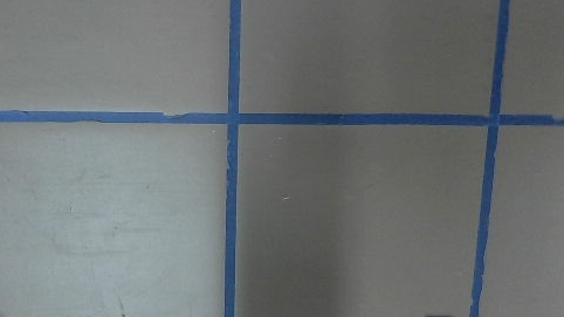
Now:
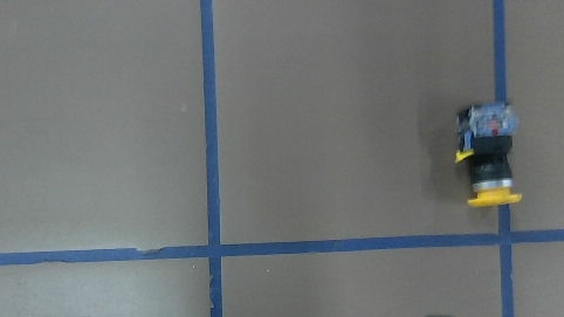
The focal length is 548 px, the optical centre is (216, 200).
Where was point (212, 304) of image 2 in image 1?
[228, 166]
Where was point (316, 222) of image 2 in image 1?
[326, 97]
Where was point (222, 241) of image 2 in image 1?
[240, 110]
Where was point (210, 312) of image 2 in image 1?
[226, 173]
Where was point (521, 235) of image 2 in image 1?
[508, 118]
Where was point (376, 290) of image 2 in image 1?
[374, 161]
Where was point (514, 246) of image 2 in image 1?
[501, 127]
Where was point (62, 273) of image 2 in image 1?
[97, 131]
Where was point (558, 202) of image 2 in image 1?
[546, 90]
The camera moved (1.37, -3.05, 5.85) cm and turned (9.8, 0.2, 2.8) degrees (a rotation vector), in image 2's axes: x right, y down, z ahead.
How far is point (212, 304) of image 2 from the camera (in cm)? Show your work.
Match in image 1: (228, 166)
Lens distortion: small
Corrected for the turn = (228, 166) rotated by (-9.8, -0.2, -2.8) degrees = (227, 259)
Parallax in y = 259 - 304 = -45 px
Pixels from centre = 259 - 200 = 59 px
Depth = (focal length × move down - pixels from centre × move ahead) / parallax = (548 × (-3.05) - 59 × 5.85) / (-45) = (-1671.4 - 345.15) / (-45) = -2016.55 / (-45) = 44.8 cm
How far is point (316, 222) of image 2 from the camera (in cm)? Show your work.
Match in image 1: (326, 97)
Lens distortion: small
Corrected for the turn = (326, 97) rotated by (-9.8, -0.2, -2.8) degrees = (319, 187)
Parallax in y = 187 - 222 = -35 px
Pixels from centre = 187 - 200 = -13 px
Depth = (focal length × move down - pixels from centre × move ahead) / parallax = (548 × (-3.05) - (-13) × 5.85) / (-35) = (-1671.4 - (-76.05)) / (-35) = -1595.35 / (-35) = 45.6 cm
